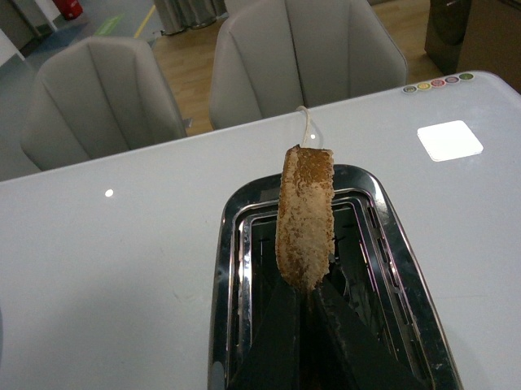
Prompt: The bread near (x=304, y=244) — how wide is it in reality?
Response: ~0.015 m

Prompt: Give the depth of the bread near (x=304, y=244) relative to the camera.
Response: ~0.089 m

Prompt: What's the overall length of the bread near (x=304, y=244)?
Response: ~0.045 m

